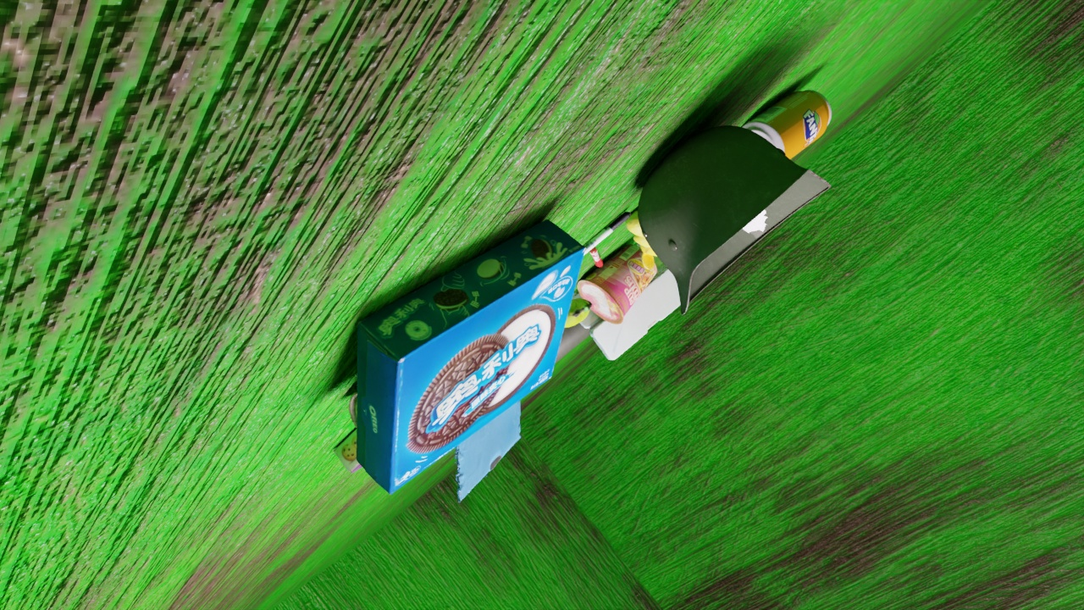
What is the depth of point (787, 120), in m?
1.10
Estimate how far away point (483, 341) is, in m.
0.72
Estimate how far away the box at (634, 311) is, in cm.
133.8
